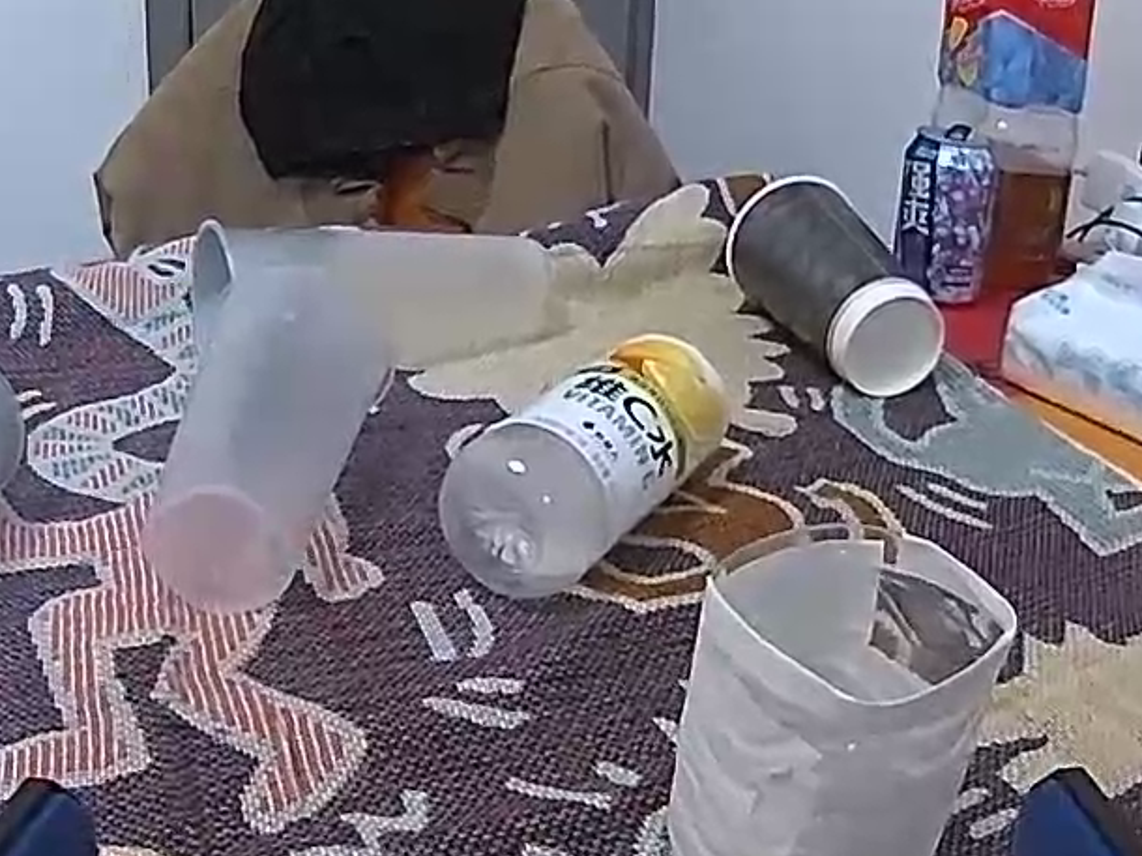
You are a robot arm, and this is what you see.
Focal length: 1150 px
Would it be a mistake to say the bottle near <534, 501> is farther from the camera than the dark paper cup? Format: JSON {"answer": "yes"}
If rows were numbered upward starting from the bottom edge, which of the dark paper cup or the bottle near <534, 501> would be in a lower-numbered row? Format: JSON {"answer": "the bottle"}
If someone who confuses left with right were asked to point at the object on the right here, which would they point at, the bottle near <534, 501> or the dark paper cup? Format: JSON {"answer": "the bottle"}
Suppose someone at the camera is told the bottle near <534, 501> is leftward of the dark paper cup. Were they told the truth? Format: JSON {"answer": "yes"}
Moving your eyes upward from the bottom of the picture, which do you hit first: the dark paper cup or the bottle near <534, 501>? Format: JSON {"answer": "the bottle"}
